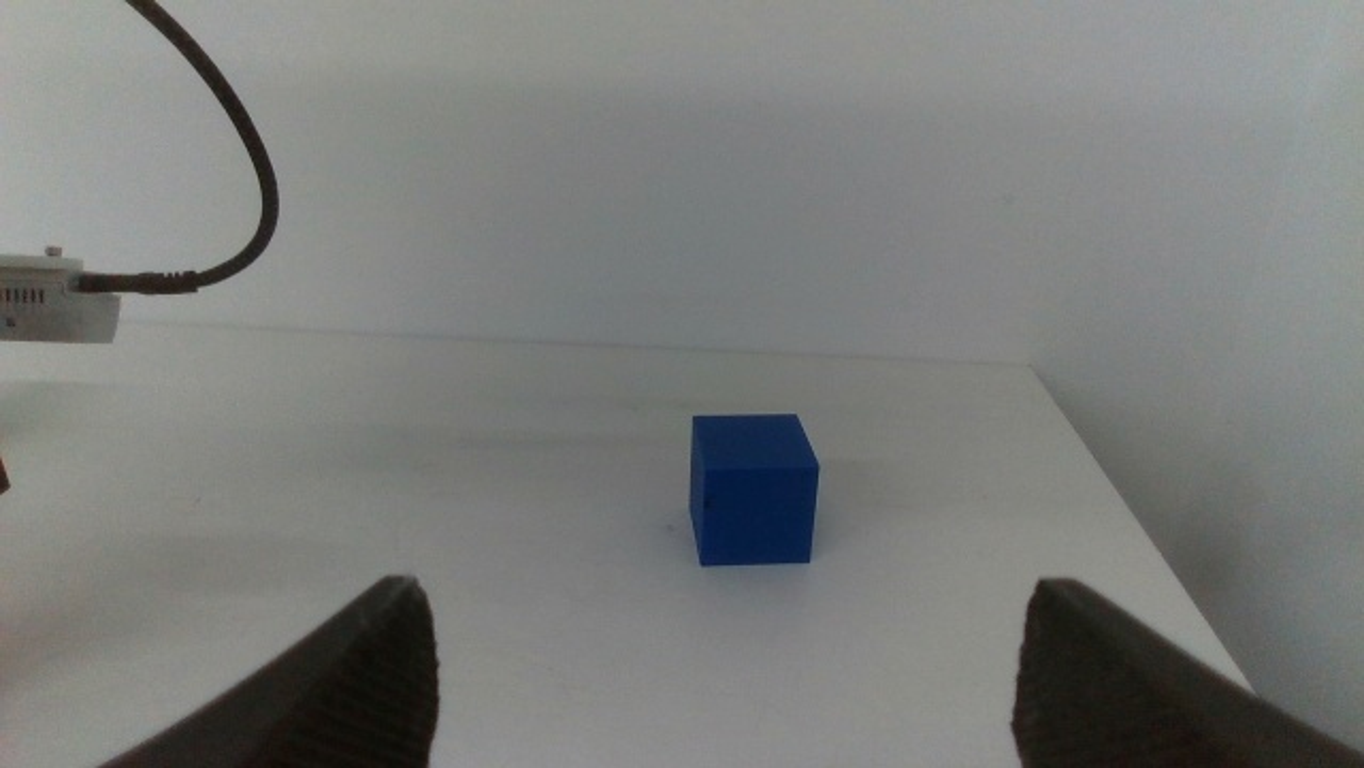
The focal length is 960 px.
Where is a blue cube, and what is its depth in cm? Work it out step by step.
Location: (755, 489)
Opposite edges: (755, 414), (755, 564)
Size in pixels = 564 - 414 = 150 px
Actual size: about 6.9 cm
Depth = focal length * actual size / size in pixels = 960 * 6.9 / 150 = 44.2 cm
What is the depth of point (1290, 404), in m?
0.577
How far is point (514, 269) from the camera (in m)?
0.654
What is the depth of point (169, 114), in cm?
62.4
